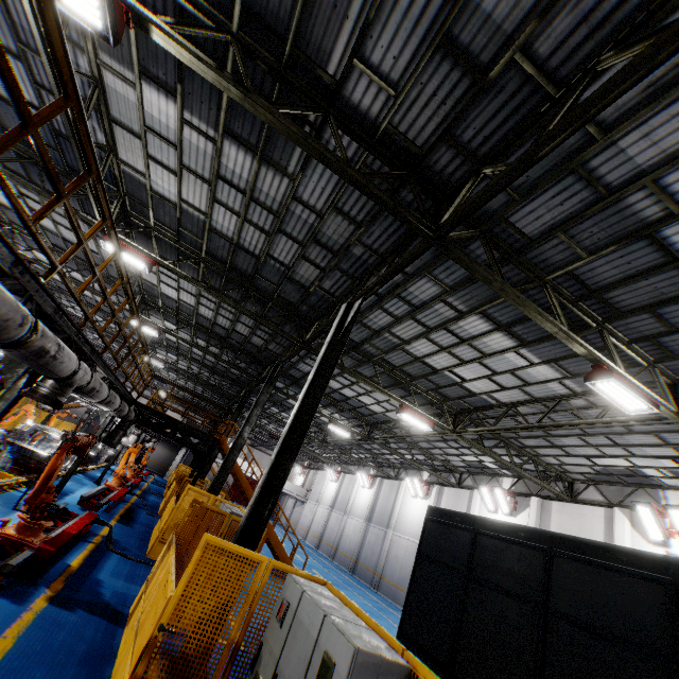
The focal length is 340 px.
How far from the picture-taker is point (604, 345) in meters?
8.59

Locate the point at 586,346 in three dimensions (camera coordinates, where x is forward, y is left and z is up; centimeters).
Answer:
(739, -537, -15)

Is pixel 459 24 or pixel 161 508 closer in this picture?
pixel 459 24

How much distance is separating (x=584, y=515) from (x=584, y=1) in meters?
18.8

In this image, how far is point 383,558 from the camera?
25.5 meters

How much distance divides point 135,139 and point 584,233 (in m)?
10.6

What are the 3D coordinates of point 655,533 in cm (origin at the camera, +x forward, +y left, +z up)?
(1299, -1208, -741)

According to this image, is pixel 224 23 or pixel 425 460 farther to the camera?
pixel 425 460

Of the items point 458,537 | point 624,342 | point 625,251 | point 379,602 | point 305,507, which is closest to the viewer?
point 625,251

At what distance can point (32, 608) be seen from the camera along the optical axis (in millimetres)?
5648

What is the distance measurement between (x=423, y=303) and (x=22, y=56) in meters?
11.4

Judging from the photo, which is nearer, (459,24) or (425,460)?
(459,24)

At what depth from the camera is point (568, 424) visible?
1040cm

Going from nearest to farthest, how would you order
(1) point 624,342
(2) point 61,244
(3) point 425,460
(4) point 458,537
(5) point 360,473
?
(1) point 624,342
(4) point 458,537
(2) point 61,244
(3) point 425,460
(5) point 360,473

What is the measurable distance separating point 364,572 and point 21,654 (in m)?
27.1

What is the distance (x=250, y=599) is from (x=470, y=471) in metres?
21.4

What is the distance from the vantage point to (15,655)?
454 cm

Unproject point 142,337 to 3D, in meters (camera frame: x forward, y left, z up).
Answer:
(10.30, 5.97, 0.05)

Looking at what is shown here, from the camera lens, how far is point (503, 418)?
14.1 m

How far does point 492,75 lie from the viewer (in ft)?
16.1

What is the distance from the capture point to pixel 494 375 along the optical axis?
37.9 ft

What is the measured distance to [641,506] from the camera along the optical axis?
13188 millimetres

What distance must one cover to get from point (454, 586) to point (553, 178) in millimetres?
9294
